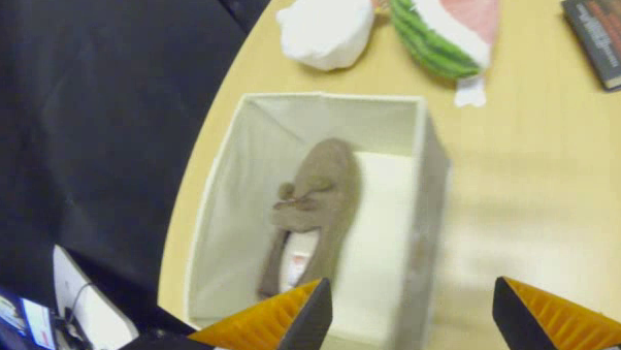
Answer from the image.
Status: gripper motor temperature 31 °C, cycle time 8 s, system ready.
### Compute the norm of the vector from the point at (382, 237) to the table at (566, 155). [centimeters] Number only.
24.8

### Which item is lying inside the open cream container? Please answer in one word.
Shoe

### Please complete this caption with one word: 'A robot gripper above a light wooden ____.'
Table

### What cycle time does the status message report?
The reported cycle time is 8 s.

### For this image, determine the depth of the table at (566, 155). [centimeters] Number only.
30.1

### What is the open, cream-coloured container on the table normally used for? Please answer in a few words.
Storing household items

